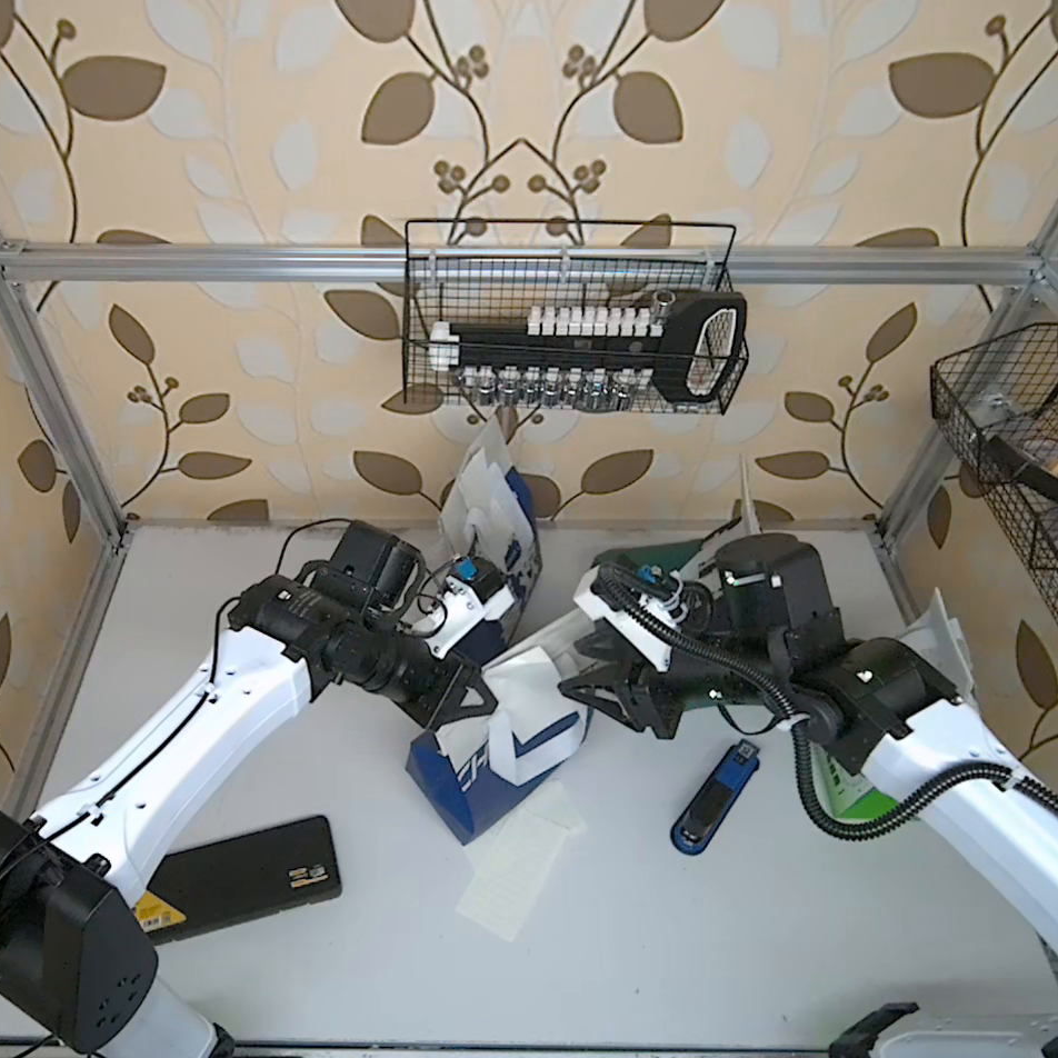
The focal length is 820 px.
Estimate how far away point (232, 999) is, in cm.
86.6
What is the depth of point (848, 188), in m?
0.883
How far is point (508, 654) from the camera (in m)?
0.749
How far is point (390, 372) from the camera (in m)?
0.852
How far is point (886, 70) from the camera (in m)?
0.799
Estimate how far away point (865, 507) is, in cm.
124.6
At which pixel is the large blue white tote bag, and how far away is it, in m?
(488, 496), 1.008 m
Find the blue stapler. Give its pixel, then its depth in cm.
(706, 812), 93.9 cm
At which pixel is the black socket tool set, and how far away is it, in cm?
(680, 345), 85.3 cm
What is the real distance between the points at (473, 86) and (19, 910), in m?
0.817
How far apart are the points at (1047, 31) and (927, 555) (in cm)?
65.2
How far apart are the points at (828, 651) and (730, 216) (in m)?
0.574
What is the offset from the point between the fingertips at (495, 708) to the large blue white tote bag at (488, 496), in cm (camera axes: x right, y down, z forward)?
0.5, -23.2, 24.3
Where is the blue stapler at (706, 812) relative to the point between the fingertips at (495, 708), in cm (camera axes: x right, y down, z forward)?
25.2, 14.2, 17.5
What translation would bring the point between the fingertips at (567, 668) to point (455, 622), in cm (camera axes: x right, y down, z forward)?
-9.9, -4.1, -2.7
